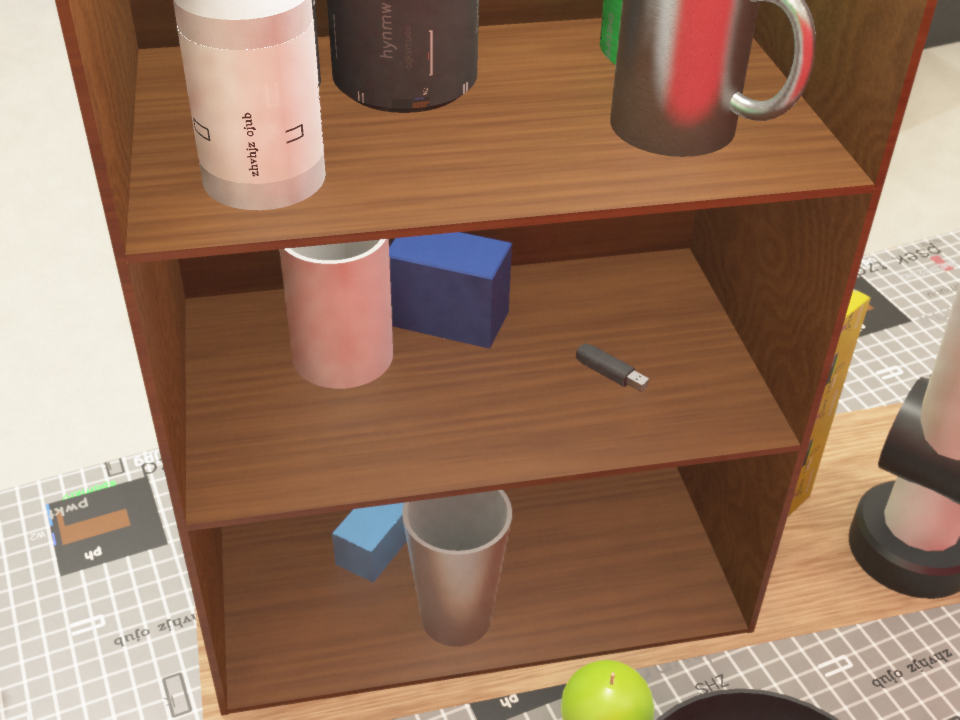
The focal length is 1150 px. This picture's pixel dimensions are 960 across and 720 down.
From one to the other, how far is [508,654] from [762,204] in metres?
0.353

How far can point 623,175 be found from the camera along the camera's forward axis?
588mm

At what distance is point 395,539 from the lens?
86.4cm

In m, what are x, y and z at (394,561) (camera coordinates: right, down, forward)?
(-0.065, 0.152, 0.871)

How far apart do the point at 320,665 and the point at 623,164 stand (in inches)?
16.43

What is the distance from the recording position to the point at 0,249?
2274mm

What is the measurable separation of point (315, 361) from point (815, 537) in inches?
16.89

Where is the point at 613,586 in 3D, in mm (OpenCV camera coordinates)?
(99, 168, 858)

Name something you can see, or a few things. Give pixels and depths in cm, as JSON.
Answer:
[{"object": "plug", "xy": [611, 367], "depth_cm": 74.3}, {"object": "mug", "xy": [696, 72], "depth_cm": 57.1}]

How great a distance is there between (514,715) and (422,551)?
0.137 m

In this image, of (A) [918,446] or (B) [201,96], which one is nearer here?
(B) [201,96]

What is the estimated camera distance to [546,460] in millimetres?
694

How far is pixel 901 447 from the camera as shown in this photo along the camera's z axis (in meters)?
0.802

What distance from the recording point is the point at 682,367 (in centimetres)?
76.1

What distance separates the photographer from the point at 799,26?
1.790ft

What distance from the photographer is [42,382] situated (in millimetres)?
1984

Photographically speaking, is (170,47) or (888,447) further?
(888,447)

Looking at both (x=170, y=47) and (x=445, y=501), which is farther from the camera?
(x=445, y=501)
